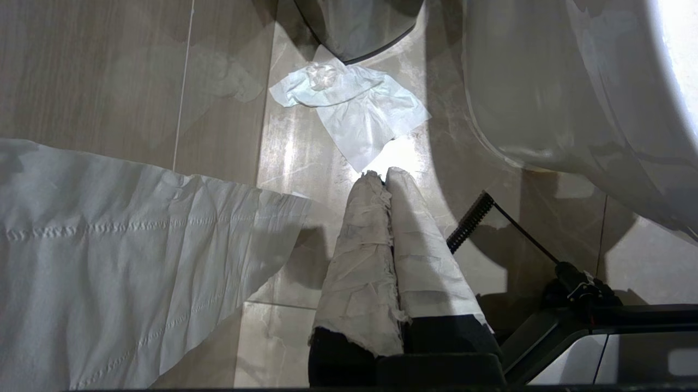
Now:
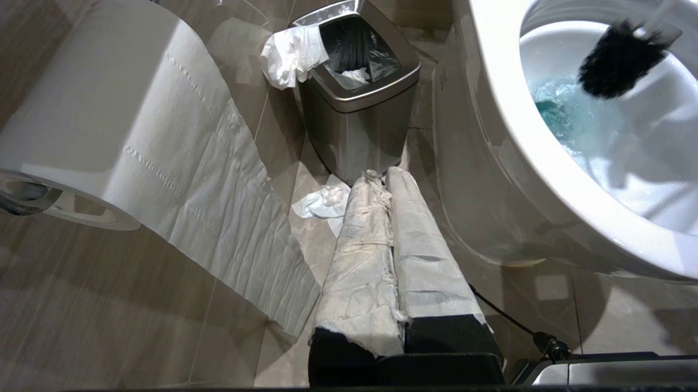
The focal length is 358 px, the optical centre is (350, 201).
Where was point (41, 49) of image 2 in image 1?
out of view
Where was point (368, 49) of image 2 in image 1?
out of view
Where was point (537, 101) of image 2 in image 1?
out of view
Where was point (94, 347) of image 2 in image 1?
out of view
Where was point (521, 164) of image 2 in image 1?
[657, 107]
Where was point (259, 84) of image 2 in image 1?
out of view
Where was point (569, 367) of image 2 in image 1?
[607, 337]
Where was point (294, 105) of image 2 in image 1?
out of view
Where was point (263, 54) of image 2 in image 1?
out of view
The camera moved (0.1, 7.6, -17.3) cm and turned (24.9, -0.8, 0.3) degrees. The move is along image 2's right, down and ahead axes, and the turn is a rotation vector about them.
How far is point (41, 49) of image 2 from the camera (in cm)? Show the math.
Same point in image 1: out of view, so can't triangulate
Depth by eye ≈ 20.8 cm
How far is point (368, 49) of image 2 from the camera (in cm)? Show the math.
Same point in image 1: out of view, so can't triangulate
Depth by eye ≈ 70.8 cm
